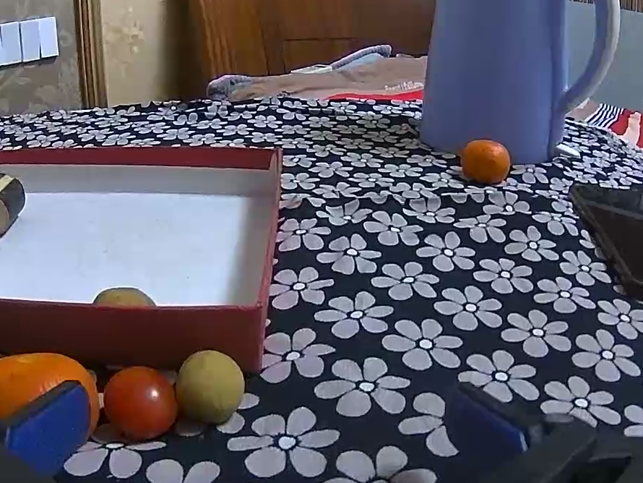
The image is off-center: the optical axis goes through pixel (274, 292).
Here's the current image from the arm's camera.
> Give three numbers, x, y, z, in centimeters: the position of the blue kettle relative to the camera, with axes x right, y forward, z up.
(22.5, 44.5, 19.8)
